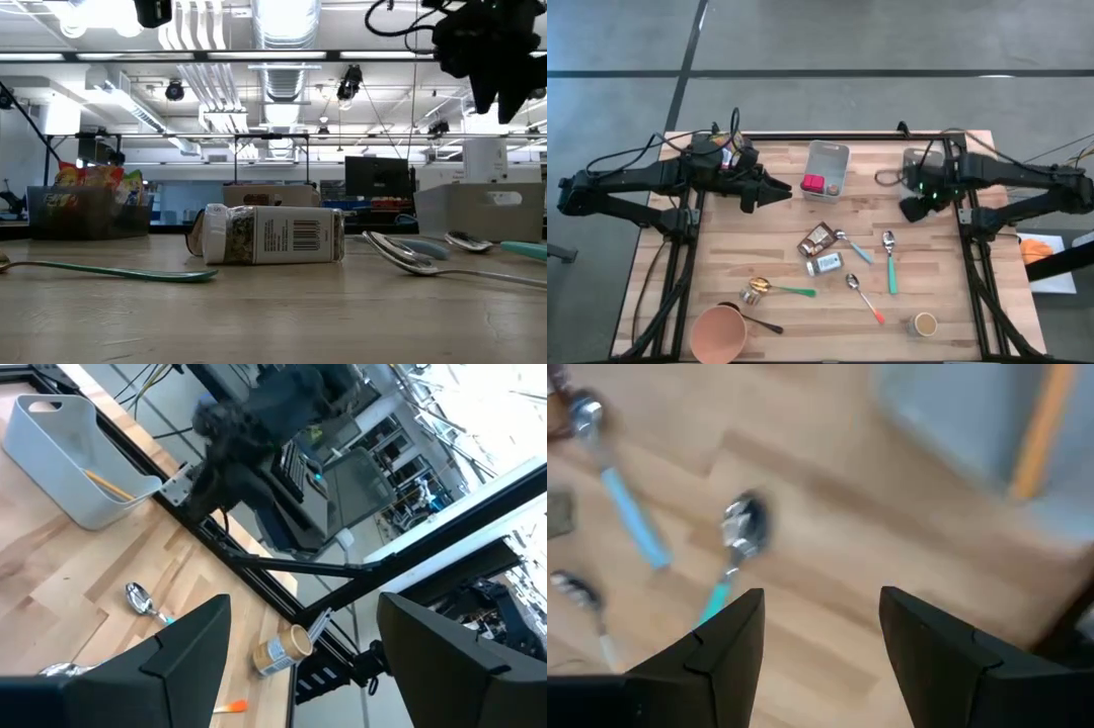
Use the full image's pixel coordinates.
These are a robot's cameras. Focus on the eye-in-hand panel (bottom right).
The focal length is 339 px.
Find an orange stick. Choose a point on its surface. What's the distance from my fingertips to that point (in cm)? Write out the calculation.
Where the fingertips would meet: at (829, 605), depth ≈ 10.9 cm
Orange stick: at (1041, 426), depth ≈ 19.1 cm
Forward = object depth - fingertip depth = 19.1 - 10.9 = 8.2 cm
Right of the fingertips ≈ 13.0 cm
Down from the fingertips ≈ -8.8 cm
Distance = √(forward² + right² + down²) = √(8.2² + 13.0² + (-8.8)²) = 17.7 cm
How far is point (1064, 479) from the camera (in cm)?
21.9
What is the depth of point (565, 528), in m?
0.290
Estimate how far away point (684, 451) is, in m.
0.263
